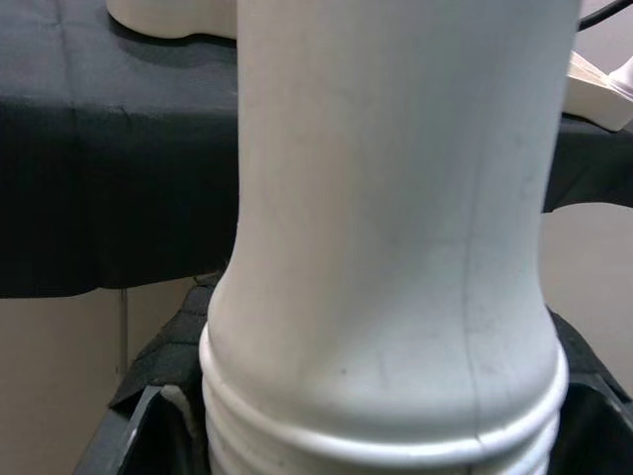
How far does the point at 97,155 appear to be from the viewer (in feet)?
0.552

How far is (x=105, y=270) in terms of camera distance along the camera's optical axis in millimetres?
203

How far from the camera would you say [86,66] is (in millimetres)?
177

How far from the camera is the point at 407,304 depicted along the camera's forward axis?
0.181 feet

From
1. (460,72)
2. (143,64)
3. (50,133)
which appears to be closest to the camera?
(460,72)

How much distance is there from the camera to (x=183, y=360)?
6.4 centimetres

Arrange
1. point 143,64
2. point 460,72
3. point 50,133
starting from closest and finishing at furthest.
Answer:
point 460,72 → point 50,133 → point 143,64

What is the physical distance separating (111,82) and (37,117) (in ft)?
0.116

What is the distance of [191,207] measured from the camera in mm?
204

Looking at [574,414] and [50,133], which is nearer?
[574,414]

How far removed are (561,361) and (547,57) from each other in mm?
45

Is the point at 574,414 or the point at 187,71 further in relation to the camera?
the point at 187,71

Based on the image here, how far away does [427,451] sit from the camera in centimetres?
5.1

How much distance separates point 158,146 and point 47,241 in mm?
68

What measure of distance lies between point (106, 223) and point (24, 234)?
33 mm

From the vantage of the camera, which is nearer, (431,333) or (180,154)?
(431,333)

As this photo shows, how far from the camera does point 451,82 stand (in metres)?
0.048

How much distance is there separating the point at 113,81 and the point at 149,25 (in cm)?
6.2

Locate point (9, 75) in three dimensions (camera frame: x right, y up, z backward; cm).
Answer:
(-12.4, 6.4, -15.7)

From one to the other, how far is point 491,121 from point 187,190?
171mm

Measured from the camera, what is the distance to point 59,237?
18.3 centimetres

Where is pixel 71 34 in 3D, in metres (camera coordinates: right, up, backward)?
(-0.122, 0.099, -0.193)

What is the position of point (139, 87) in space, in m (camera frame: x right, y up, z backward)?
(-0.082, 0.068, -0.179)
